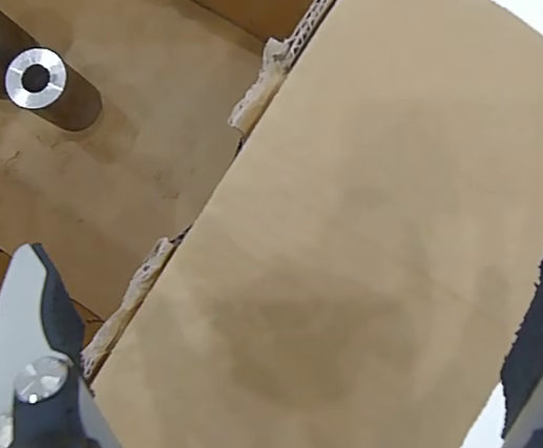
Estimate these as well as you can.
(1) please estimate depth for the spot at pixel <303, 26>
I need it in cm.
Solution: ~19 centimeters
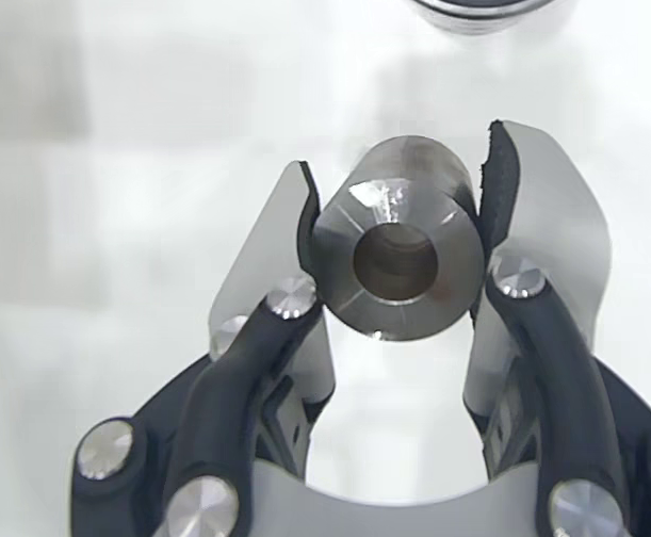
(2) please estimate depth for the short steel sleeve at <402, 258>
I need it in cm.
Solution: ~11 centimeters
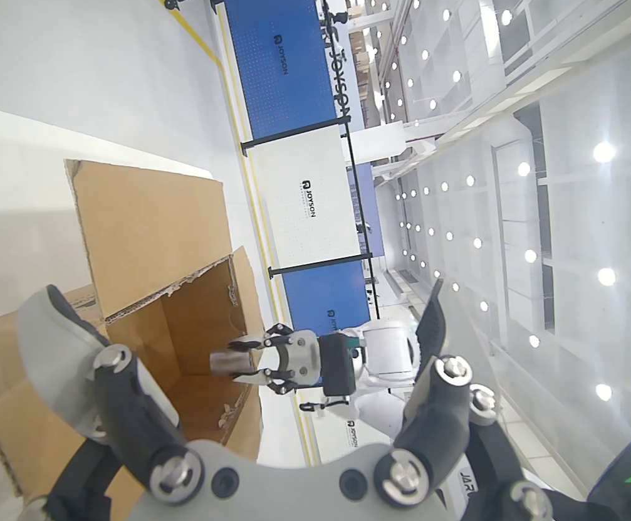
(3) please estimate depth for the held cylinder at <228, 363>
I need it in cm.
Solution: ~37 centimeters
